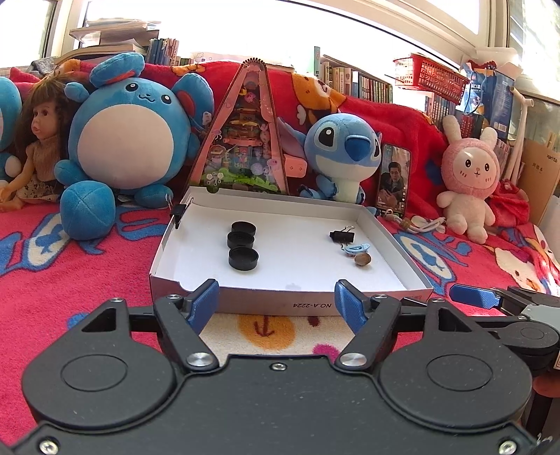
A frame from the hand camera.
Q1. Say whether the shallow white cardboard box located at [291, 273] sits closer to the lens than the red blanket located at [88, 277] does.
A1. nope

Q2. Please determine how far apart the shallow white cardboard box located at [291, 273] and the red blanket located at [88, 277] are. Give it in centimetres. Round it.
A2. 23 centimetres

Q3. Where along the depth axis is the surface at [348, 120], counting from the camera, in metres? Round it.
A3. 0.42 metres

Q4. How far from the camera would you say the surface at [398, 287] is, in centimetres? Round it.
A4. 31 centimetres

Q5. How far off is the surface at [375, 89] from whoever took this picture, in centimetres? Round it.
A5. 56 centimetres

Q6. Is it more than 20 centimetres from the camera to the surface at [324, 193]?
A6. yep

